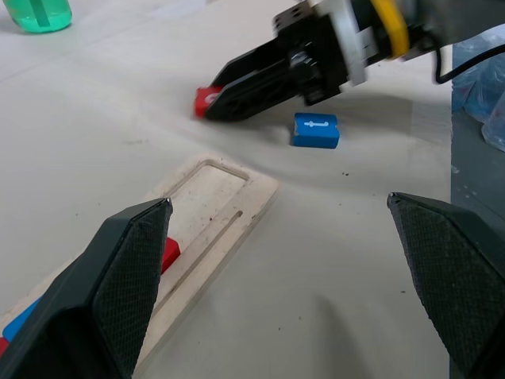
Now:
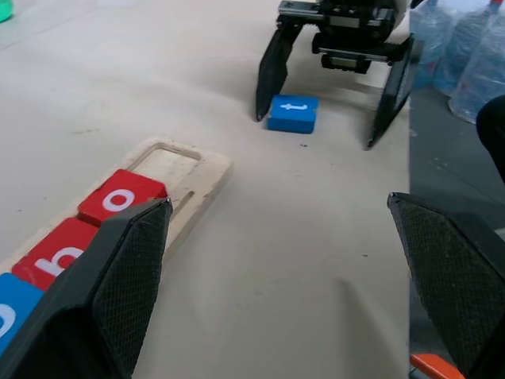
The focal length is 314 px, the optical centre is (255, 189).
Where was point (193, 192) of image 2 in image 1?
[241, 212]
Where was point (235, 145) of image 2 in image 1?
[281, 168]
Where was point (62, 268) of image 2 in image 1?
hidden
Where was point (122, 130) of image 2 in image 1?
[172, 144]
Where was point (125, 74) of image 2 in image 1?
[175, 87]
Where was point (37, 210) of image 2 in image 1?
[93, 216]
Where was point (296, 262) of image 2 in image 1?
[341, 292]
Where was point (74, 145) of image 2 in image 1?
[126, 155]
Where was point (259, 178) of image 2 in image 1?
[304, 203]
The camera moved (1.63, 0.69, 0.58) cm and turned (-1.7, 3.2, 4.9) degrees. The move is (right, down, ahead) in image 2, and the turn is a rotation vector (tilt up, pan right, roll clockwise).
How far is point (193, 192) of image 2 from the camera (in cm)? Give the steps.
In image 1: (241, 212)
Lens distortion: small
Without the rotation = (241, 212) rotated by (1.7, -3.2, -4.9) degrees = (225, 205)
Shift in x = 225 - 193 = 32 px
Pixels from centre = 225 - 255 = -30 px
Depth = (focal length · move right - pixels from centre · move ahead) / shift = (314 · 1.63 - (-30) · 0.58) / 32 = (511.82 - (-17.4)) / 32 = 529.22 / 32 = 16.5 cm
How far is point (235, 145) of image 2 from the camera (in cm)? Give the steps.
In image 1: (281, 168)
Lens distortion: small
Without the rotation = (281, 168) rotated by (1.7, -3.2, -4.9) degrees = (261, 157)
Shift in x = 261 - 235 = 26 px
Pixels from centre = 261 - 255 = 6 px
Depth = (focal length · move right - pixels from centre · move ahead) / shift = (314 · 1.63 - 6 · 0.58) / 26 = (511.82 - 3.48) / 26 = 508.34 / 26 = 19.6 cm
